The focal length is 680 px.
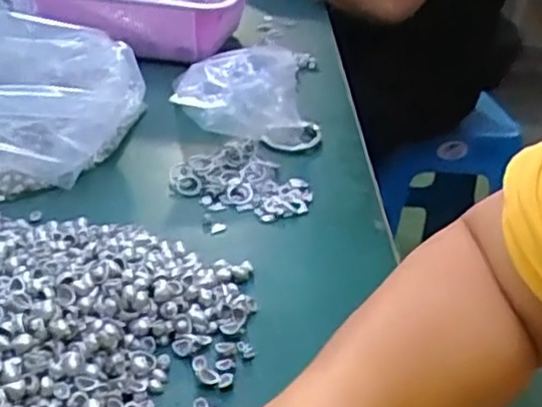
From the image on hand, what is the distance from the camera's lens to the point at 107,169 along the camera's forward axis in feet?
1.934

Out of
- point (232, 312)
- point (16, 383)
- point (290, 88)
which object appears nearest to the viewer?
point (16, 383)

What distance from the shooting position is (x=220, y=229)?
1.699 ft

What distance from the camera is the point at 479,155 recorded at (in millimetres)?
1298

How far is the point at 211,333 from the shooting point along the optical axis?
0.412m

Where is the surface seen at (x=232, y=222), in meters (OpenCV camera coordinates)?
(-0.030, 0.014, 0.527)

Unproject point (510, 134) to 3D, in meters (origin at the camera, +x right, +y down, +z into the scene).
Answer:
(0.448, -0.129, 1.302)

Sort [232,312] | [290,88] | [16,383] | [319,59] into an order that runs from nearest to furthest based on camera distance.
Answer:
[16,383], [232,312], [290,88], [319,59]

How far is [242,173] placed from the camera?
1.891 feet

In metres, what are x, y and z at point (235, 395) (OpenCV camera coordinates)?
(-0.020, 0.105, 0.374)

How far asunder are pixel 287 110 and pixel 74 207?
0.234m

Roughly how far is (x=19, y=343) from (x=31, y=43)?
35.8 cm

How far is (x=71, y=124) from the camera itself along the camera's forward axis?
0.551 m

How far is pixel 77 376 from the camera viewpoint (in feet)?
1.158

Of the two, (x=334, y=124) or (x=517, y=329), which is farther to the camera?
(x=334, y=124)

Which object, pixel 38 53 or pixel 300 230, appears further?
pixel 38 53

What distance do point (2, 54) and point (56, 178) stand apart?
0.488 ft

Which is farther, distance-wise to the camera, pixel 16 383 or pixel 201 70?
pixel 201 70

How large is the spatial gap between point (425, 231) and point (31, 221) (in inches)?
50.68

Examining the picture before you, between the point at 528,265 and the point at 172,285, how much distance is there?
0.207 metres

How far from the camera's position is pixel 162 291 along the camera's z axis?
16.38 inches

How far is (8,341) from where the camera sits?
34.6cm

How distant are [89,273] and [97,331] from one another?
0.145 ft
